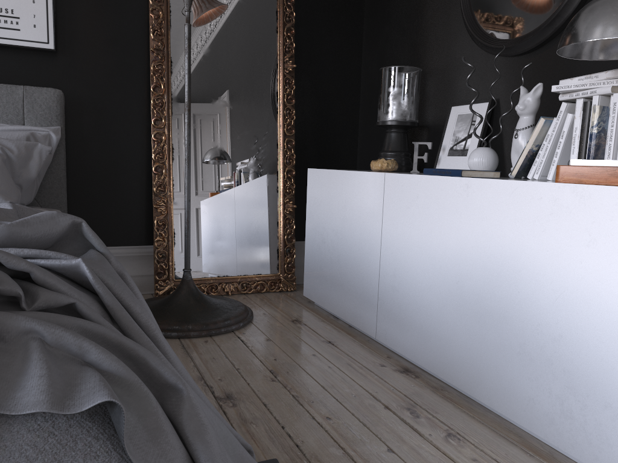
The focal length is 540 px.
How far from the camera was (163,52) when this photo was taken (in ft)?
11.1

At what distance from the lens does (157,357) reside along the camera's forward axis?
1134 mm

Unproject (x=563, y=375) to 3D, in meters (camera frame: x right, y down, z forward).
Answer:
(0.80, 0.42, 1.68)

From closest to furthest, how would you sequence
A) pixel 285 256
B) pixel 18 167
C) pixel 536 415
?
pixel 536 415, pixel 18 167, pixel 285 256

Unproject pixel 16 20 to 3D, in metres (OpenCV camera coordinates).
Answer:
(-1.68, -1.27, 3.08)

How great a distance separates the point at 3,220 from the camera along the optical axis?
1.93 metres

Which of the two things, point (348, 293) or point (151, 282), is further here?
point (151, 282)

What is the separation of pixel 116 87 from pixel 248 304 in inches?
63.7

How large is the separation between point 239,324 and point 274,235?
1.00 m

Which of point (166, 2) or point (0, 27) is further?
point (166, 2)

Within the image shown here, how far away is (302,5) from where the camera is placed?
3803mm

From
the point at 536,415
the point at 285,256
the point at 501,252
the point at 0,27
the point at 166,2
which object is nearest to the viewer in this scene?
the point at 536,415

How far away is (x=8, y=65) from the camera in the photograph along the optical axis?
3.14 meters

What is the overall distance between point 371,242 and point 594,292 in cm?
128

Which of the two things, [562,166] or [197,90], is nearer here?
[562,166]

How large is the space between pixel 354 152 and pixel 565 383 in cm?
276

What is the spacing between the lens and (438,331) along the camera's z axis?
225cm

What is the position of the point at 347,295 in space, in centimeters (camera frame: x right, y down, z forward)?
(21, 30, 299)

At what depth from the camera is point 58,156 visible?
10.4 ft

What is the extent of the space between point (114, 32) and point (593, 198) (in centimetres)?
295

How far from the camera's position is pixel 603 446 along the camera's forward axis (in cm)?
156

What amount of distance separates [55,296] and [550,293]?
4.72ft

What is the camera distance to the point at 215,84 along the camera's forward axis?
355 cm
